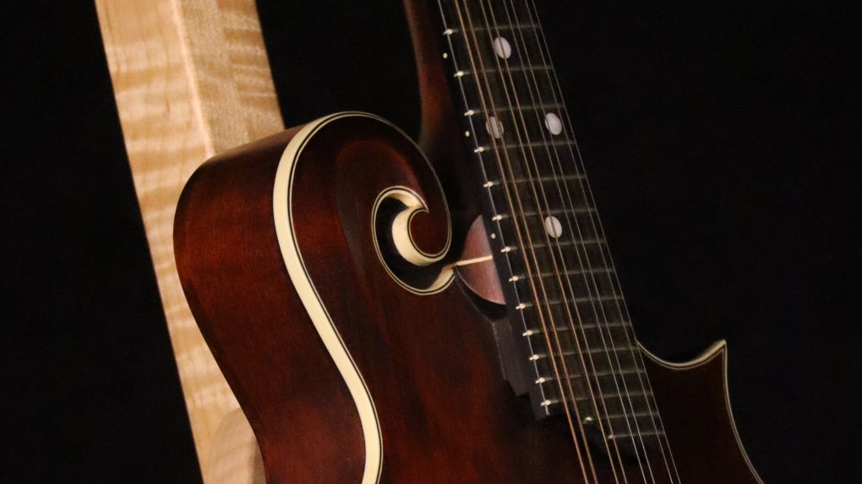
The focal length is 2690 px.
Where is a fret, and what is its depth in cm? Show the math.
Pixel: (563, 241)
Opposite edges: (515, 224), (604, 239)
Span in the image = √((604 − 515)² + (239 − 224)²) = 90 px
Physical span ≈ 2.6 cm
Distance from the camera = focal length × physical span ÷ span in the image = 2690 × 2.6 ÷ 90 = 77.7 cm
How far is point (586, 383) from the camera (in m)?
0.757
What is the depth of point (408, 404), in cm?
70.8
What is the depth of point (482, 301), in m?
0.747
